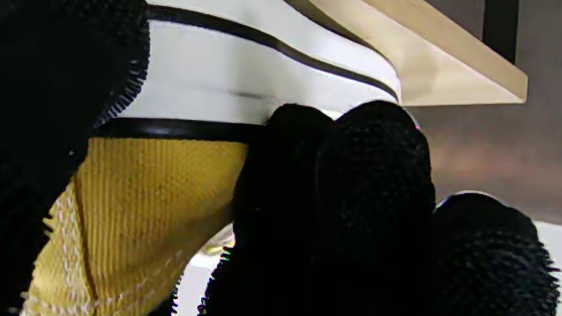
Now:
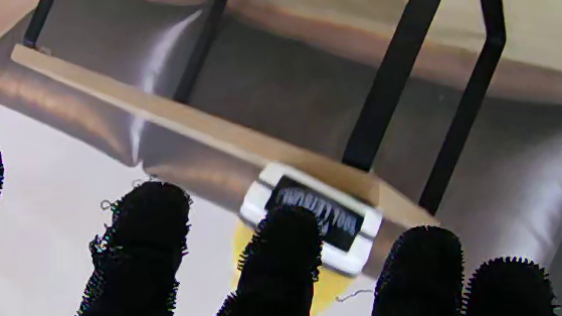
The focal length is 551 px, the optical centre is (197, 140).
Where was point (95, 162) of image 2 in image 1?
hidden
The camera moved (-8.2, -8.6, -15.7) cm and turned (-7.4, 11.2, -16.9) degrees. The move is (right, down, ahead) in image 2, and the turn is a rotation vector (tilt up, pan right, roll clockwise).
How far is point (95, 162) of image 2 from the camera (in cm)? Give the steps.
In image 1: hidden, so can't triangulate
Depth ≈ 62.0 cm
